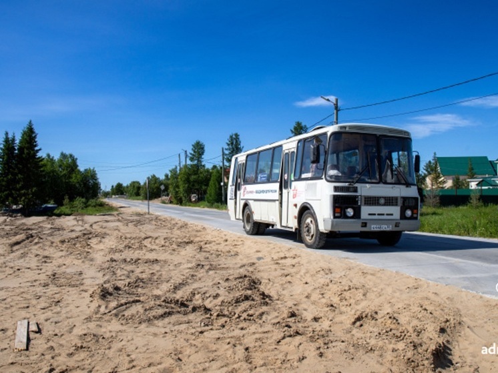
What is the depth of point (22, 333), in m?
4.539
